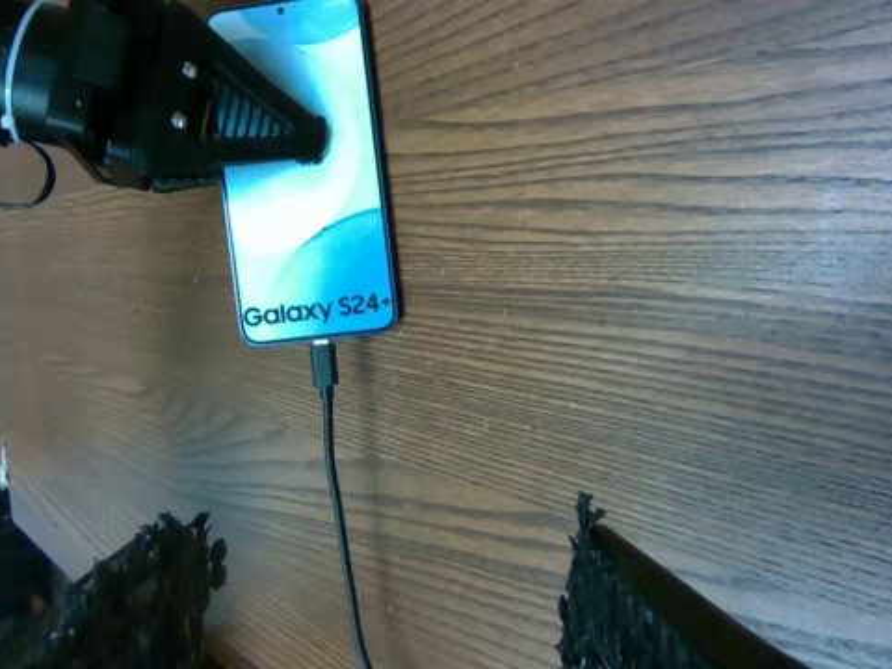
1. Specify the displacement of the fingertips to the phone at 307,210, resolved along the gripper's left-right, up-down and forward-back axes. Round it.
Go 2in left, 0in up and 8in forward.
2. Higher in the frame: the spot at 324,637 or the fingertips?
In the frame, the fingertips appear higher than the spot at 324,637.
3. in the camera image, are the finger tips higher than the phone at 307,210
No.
